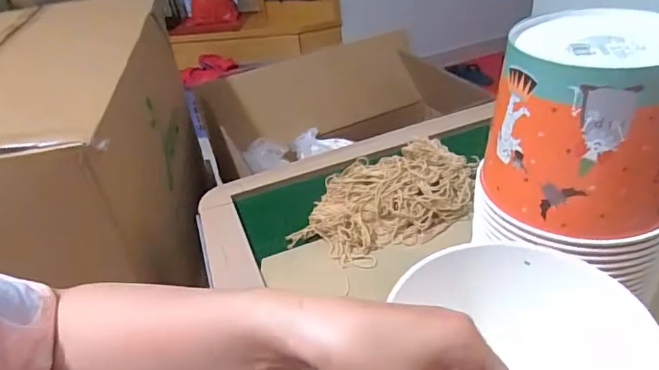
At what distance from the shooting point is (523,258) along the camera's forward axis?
0.37 m

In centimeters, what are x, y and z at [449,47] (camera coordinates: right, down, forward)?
(66.7, -76.3, 278.3)

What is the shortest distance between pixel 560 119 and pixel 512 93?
4.3 cm

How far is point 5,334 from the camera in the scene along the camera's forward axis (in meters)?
0.29

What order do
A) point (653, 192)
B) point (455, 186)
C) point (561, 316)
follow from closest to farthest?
point (561, 316), point (653, 192), point (455, 186)

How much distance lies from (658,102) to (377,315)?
237 mm

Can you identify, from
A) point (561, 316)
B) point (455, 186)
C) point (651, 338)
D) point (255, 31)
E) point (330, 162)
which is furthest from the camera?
point (255, 31)

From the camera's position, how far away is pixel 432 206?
592 millimetres

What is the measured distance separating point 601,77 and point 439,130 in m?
0.46

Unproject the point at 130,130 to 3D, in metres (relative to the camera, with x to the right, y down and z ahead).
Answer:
(-0.287, -0.079, 0.721)

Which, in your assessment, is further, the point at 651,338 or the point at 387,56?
the point at 387,56

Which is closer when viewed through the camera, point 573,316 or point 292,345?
point 292,345

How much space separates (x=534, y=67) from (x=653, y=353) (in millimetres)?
197

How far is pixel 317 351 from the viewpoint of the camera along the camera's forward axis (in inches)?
9.68

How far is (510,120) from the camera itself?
389mm

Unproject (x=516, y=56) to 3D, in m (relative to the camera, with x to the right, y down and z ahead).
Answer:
(0.139, -0.096, 0.371)

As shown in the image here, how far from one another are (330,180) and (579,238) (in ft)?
1.15

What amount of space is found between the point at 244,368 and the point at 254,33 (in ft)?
8.93

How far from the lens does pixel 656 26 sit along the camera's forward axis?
377 mm

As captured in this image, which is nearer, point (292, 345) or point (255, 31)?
point (292, 345)

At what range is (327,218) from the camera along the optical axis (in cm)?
61.7

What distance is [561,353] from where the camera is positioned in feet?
0.98

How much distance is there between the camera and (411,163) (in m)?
0.63
